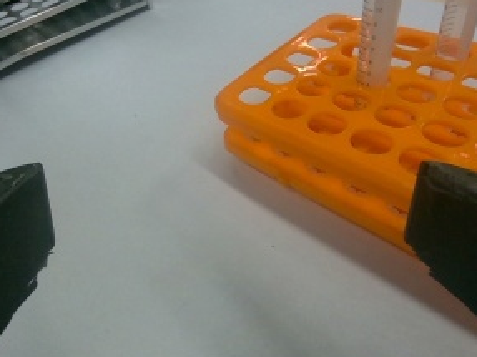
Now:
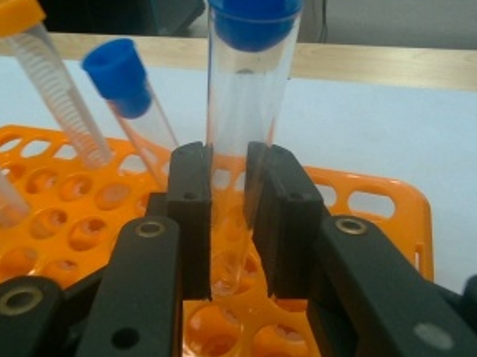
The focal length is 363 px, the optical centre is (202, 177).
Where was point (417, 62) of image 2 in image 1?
out of view
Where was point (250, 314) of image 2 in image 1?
out of view
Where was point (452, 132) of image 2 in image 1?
out of view
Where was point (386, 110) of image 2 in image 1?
out of view
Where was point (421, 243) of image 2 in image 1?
out of view
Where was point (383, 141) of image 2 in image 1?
out of view
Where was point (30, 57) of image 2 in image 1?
out of view
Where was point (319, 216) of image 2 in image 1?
on the gripper
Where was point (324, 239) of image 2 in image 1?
on the gripper
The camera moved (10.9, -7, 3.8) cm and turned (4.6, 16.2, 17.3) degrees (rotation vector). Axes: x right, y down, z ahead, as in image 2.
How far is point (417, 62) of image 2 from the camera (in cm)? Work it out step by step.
Match in image 1: out of view, so can't triangulate
Depth by eye ~ 32.9 cm
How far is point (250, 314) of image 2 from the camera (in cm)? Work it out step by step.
Match in image 1: out of view, so can't triangulate
Depth by eye ~ 12.2 cm
